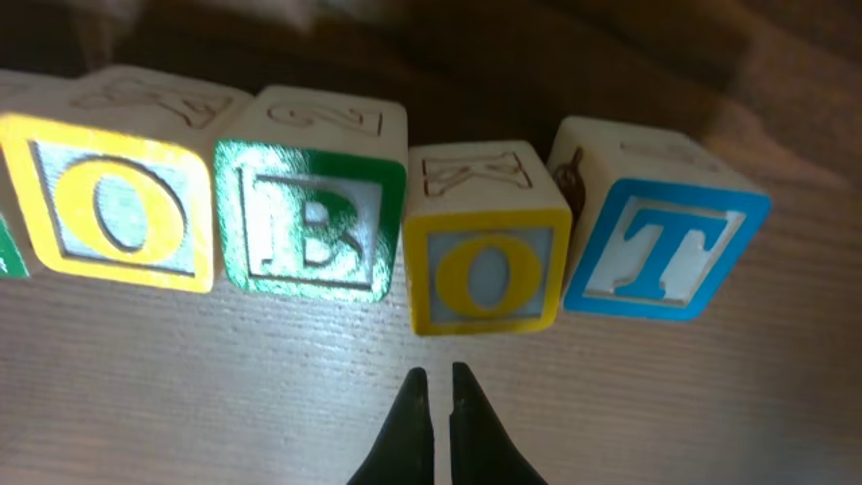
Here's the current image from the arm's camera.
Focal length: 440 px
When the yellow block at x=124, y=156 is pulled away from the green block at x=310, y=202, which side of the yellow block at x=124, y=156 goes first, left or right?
Left.
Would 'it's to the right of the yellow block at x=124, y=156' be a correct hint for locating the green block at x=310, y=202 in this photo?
Yes.
